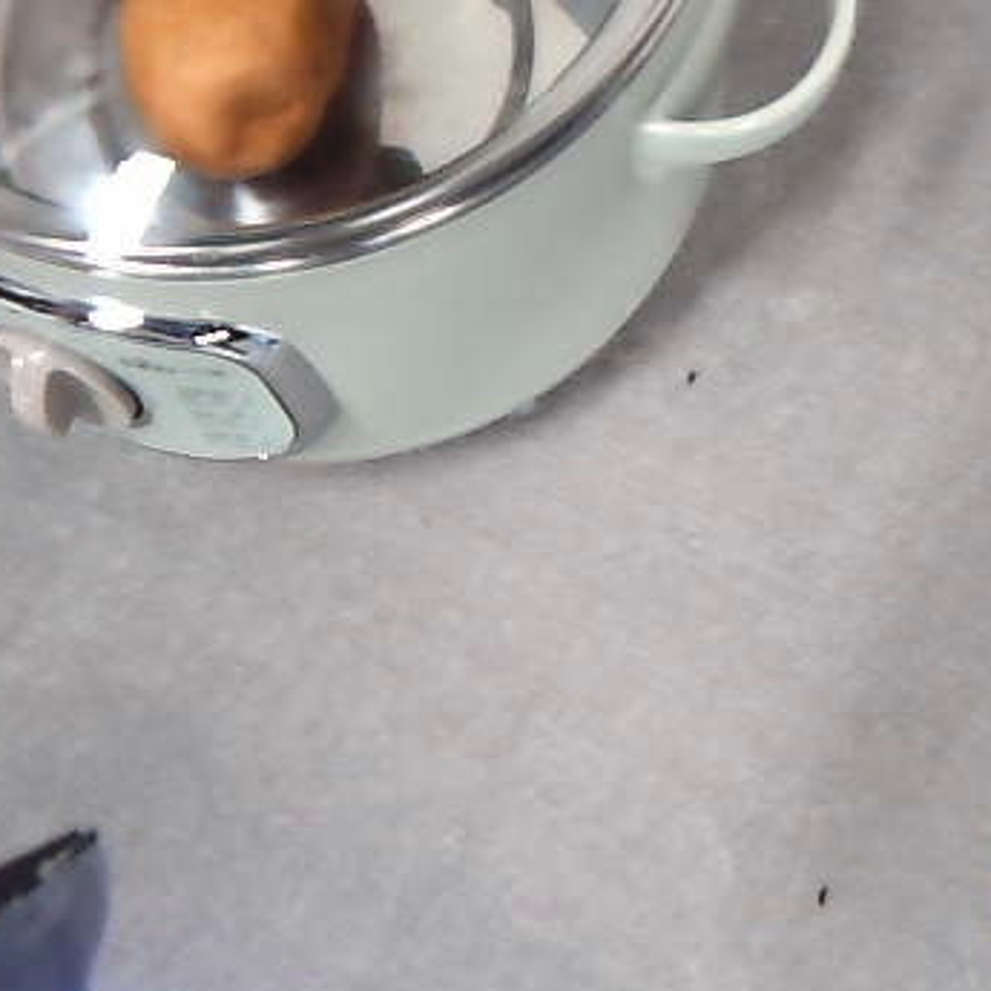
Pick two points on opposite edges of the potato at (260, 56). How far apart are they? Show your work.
Real size ≈ 5.7 cm
Edges: (122, 56), (349, 56)
Size in pixels = 349 − 122 = 227 px
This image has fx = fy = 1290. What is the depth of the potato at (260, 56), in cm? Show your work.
Depth = focal length × real size ÷ size in pixels = 1290 × 5.7 ÷ 227 = 32.4 cm
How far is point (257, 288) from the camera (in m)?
0.286
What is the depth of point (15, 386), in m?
0.316
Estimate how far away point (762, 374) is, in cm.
41.9
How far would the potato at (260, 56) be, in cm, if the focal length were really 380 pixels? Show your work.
Depth = focal length × real size ÷ size in pixels = 380 × 5.7 ÷ 227 = 9.5 cm
